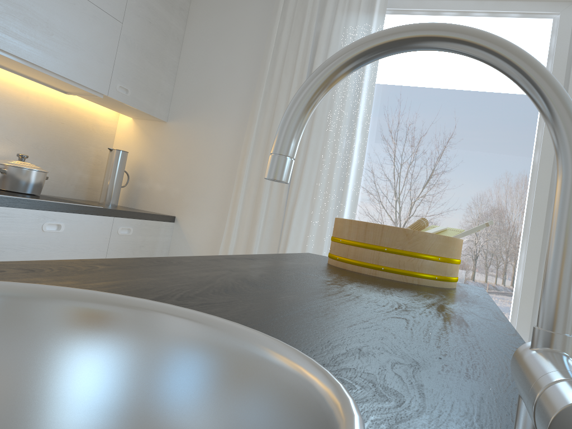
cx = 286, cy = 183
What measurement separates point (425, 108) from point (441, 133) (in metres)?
0.18

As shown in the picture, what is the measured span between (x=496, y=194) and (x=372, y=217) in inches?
26.8

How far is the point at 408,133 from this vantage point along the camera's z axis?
113 inches

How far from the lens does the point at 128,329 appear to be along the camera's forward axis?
0.47 meters

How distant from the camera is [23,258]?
209 centimetres

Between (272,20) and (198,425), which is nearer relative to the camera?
(198,425)

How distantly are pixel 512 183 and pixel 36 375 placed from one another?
2634 millimetres

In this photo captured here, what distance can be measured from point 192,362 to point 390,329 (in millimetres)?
247

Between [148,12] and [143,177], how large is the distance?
41.2 inches

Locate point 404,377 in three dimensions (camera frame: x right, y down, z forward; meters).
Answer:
(0.09, 0.15, 0.39)

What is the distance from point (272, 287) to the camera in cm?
76

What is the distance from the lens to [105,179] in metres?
3.11

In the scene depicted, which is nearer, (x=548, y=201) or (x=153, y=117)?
(x=548, y=201)

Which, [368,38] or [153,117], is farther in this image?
[153,117]

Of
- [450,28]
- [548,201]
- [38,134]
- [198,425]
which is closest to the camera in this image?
[450,28]

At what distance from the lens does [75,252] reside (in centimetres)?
238

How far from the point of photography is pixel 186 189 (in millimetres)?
3174

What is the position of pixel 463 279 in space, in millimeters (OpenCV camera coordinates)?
(957, 519, 2667)

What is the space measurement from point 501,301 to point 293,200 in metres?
1.23

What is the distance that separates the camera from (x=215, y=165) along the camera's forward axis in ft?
10.3

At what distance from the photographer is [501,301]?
102 inches

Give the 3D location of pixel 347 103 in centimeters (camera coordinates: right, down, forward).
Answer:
(35, -46, 281)

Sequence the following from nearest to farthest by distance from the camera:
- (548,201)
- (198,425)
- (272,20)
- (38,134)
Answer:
(198,425) < (548,201) < (38,134) < (272,20)
